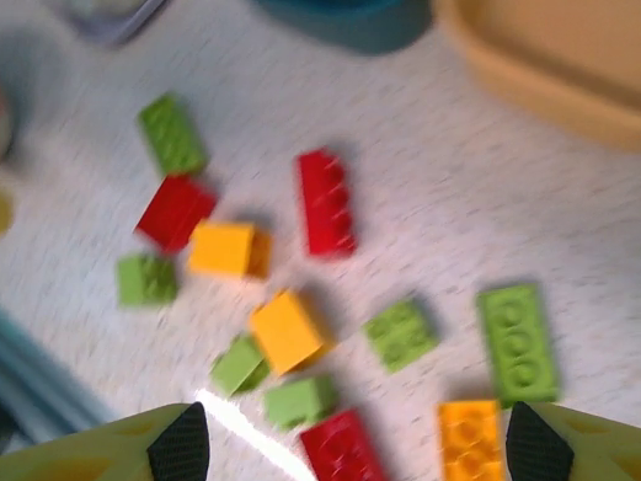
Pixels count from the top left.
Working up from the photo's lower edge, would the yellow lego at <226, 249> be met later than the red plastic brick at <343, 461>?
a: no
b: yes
b
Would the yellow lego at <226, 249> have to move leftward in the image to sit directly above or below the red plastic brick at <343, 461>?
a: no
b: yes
a
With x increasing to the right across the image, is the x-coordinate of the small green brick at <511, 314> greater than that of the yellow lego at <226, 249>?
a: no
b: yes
b
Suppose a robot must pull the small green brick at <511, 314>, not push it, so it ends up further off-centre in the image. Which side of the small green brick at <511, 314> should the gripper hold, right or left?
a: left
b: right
b
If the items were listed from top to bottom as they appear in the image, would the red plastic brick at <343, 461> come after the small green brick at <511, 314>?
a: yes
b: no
a
